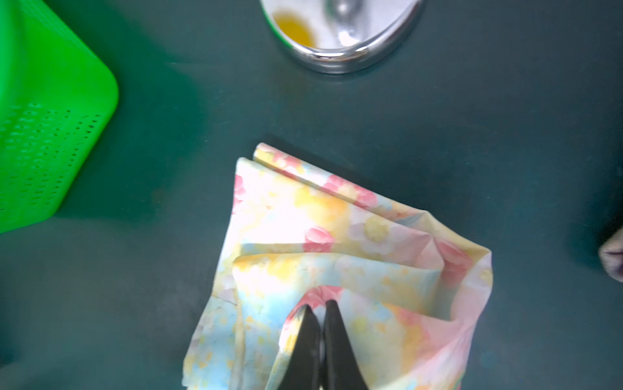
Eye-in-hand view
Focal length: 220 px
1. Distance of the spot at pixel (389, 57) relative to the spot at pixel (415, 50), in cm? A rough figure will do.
2 cm.
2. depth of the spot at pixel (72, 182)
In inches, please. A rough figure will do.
11 in.
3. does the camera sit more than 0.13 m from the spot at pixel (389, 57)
Yes.
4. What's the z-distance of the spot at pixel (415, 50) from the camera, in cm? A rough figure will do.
19 cm.
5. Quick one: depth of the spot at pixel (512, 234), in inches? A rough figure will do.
7 in.
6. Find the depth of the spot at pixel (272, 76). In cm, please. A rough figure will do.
21 cm.
